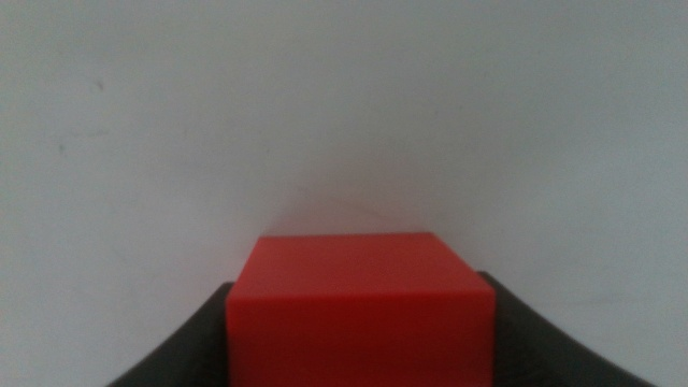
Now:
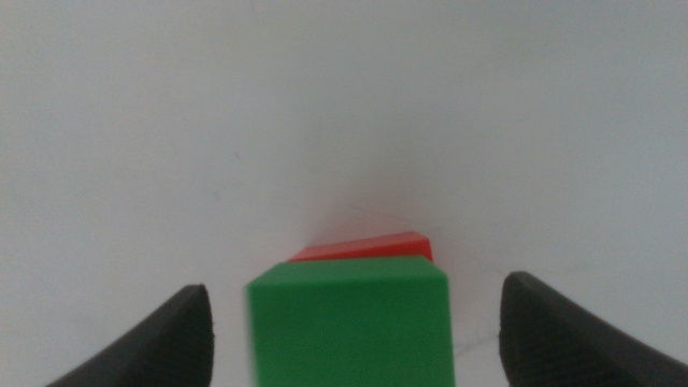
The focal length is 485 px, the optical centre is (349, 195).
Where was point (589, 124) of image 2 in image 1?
[662, 78]
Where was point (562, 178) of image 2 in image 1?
[609, 156]
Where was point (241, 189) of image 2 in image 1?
[115, 125]
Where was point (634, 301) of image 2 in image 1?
[668, 331]
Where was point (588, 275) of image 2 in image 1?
[617, 294]
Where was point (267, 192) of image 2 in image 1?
[159, 134]
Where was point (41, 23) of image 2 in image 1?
out of view
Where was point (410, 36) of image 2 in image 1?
out of view
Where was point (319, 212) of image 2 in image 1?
[244, 173]
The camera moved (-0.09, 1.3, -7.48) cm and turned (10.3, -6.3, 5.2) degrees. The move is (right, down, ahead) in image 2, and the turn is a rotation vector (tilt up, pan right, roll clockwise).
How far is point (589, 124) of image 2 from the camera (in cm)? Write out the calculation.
Match in image 1: (662, 78)
Lens distortion: small
With the camera's turn undone = (662, 78) rotated by (-10.3, 6.3, -5.2) degrees = (722, 130)
Parallax in x = 722 − 589 = 133 px
Pixels from centre = 722 − 349 = 373 px
Depth = (focal length × move right − pixels from centre × move ahead) / parallax = (485 × (-0.09) − 373 × (-7.48)) / 133 = (-43.65 − (-2790.04)) / 133 = 2746.39 / 133 = 20.6 cm
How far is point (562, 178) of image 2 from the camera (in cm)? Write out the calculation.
Match in image 1: (609, 156)
Lens distortion: small
With the camera's turn undone = (609, 156) rotated by (-10.3, 6.3, -5.2) degrees = (680, 216)
Parallax in x = 680 − 562 = 118 px
Pixels from centre = 680 − 349 = 331 px
Depth = (focal length × move right − pixels from centre × move ahead) / parallax = (485 × (-0.09) − 331 × (-7.48)) / 118 = (-43.65 − (-2475.88)) / 118 = 2432.23 / 118 = 20.6 cm
